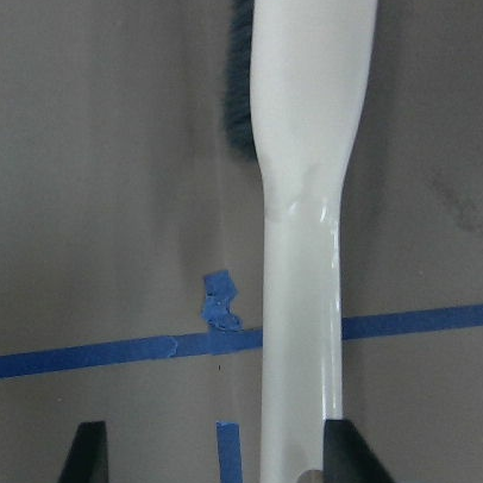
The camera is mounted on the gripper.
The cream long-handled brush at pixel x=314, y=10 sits seven inches from the camera.
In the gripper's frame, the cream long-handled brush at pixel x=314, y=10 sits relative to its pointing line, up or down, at five inches up.
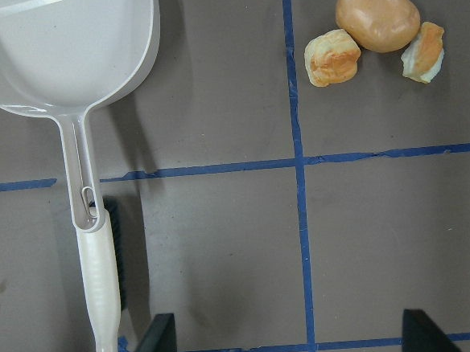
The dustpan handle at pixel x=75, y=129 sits sixteen inches from the camera.
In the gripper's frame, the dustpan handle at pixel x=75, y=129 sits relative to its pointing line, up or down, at four inches up.
